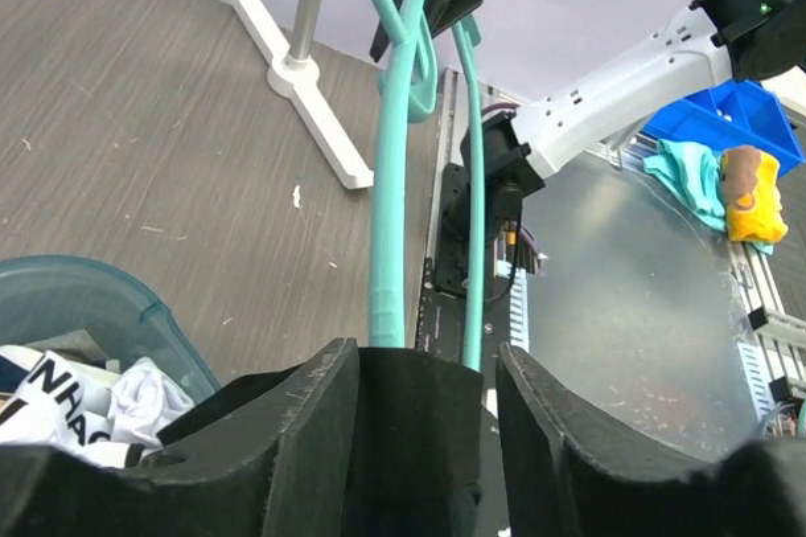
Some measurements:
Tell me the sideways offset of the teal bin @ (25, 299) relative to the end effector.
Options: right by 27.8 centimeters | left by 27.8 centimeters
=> left by 27.8 centimeters
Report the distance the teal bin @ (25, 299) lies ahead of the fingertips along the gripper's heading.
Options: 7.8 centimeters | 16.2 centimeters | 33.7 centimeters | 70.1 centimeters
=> 16.2 centimeters
